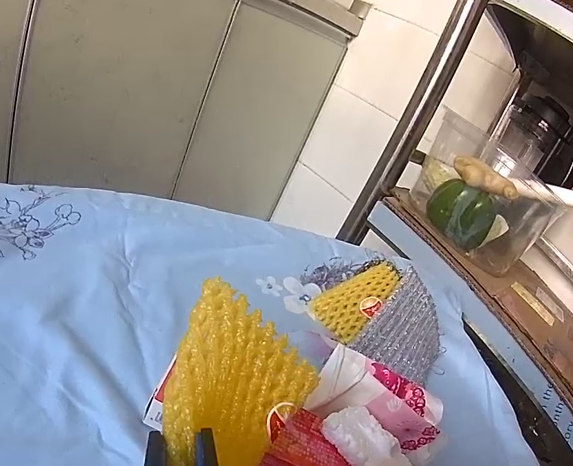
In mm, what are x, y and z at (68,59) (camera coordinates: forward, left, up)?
(631, 348, 325)

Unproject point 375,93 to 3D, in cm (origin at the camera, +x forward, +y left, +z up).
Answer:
(104.0, -23.9, 36.3)

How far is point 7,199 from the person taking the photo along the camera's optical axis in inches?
10.31

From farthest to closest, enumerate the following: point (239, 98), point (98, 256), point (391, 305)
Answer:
point (239, 98), point (391, 305), point (98, 256)

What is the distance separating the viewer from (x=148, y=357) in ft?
0.727

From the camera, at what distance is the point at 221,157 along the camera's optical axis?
1.025 metres

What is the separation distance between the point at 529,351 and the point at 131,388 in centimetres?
46.0

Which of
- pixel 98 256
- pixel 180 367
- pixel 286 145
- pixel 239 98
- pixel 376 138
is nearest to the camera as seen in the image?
pixel 180 367

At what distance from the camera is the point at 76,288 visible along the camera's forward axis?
0.239m

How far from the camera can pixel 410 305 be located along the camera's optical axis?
0.326 meters

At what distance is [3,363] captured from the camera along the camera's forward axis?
0.171 m

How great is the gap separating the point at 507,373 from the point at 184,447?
1.630 feet

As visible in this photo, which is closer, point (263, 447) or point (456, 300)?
point (263, 447)

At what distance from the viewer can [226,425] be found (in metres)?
0.127

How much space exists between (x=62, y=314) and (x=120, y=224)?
4.00 inches

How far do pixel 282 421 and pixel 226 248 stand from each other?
8.37 inches

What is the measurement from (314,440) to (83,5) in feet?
2.369

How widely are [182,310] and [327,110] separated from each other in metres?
0.973

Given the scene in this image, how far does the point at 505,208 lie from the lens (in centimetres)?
55.1

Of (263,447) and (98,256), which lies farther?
(98,256)

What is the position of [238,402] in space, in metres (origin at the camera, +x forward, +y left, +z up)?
(0.134, 0.015, -0.056)

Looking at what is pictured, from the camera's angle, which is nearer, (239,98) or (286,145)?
(239,98)

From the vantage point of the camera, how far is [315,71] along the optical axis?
105.1cm
